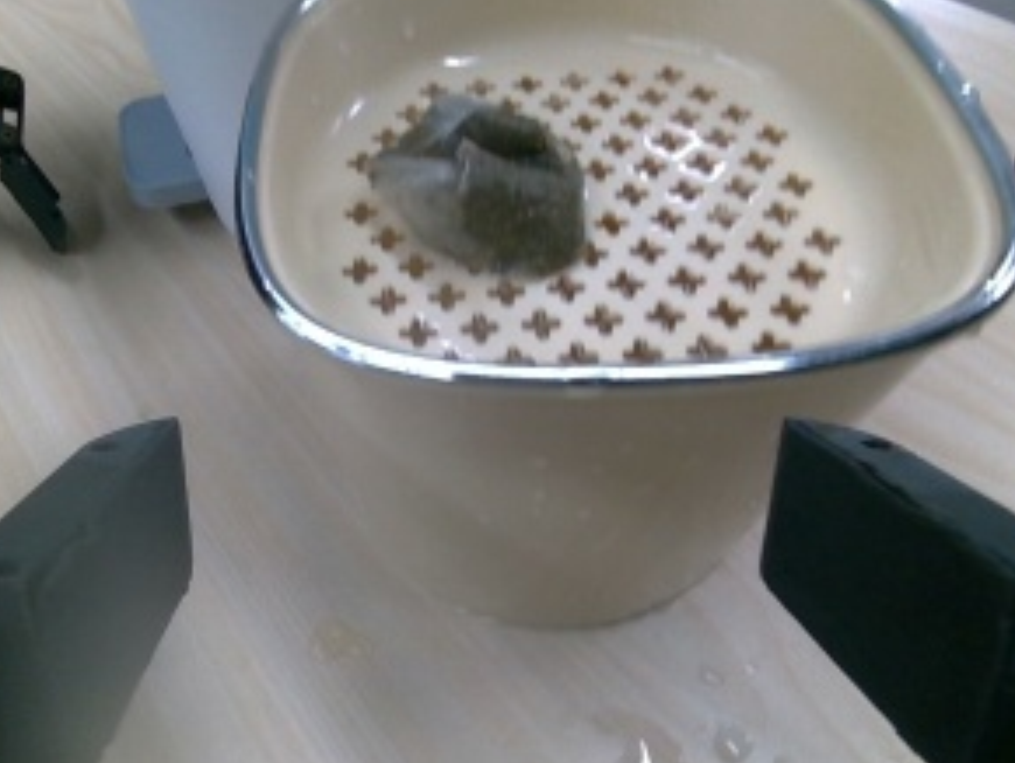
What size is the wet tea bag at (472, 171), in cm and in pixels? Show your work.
Actual size ≈ 4.8 cm
Endpoints: (420, 119), (566, 265)
Apparent size = √((566 − 420)² + (265 − 119)²) = 206 px
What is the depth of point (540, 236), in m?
0.16
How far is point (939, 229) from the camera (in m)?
0.14
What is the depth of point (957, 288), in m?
0.13
